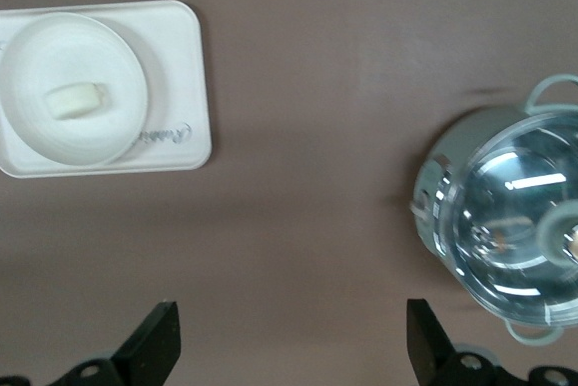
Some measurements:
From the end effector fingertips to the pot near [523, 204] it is 43 centimetres.
